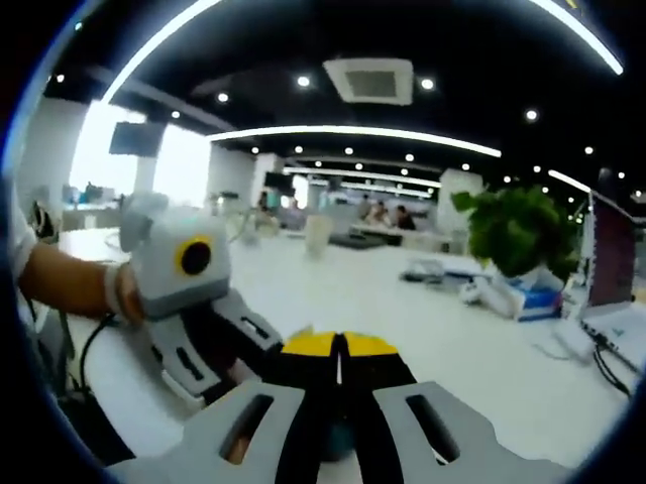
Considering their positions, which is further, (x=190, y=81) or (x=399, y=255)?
(x=190, y=81)

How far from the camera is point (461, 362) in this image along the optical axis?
17.5 cm

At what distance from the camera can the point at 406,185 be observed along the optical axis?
529.4 centimetres

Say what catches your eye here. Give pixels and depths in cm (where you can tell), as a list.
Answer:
- blue-and-white box (524,297)
- screen (610,264)
- potted plant (514,227): 29.9 cm
- long white table (404,303): 35.6 cm

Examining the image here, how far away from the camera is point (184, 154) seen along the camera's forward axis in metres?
3.84

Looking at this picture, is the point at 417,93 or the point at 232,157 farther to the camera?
the point at 232,157

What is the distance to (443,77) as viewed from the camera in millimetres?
1990

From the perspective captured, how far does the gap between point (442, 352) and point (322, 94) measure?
3786mm

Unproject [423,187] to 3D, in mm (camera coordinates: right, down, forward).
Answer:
(2315, -1240, 5207)

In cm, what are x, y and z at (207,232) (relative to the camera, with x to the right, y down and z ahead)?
(-8.3, -0.1, 12.3)

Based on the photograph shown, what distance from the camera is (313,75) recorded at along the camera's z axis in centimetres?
249.8

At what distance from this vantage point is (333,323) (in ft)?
0.86

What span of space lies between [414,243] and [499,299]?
8.599ft

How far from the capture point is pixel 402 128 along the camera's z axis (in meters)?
3.89

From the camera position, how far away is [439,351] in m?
0.20

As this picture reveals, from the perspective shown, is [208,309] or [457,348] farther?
[457,348]

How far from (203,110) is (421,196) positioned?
5.71 m

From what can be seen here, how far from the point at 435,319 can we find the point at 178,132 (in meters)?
5.50
